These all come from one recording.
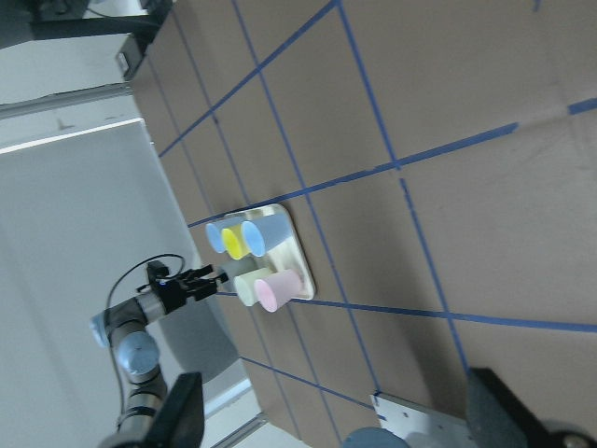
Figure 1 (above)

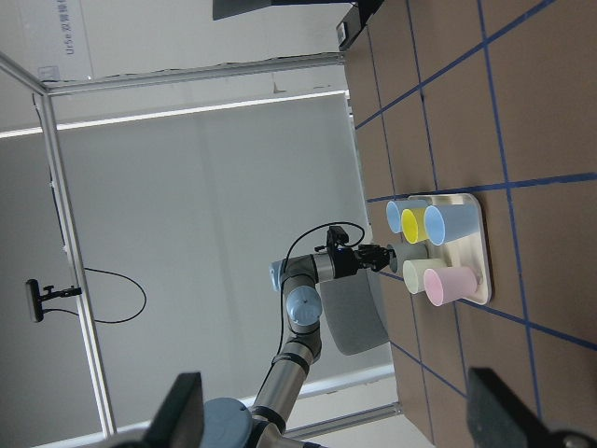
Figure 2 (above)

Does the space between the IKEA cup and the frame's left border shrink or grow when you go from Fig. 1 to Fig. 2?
Grow

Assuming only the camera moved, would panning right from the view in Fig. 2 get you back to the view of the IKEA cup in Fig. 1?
Yes

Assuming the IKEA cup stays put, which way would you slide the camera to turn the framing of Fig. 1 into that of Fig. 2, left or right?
Left

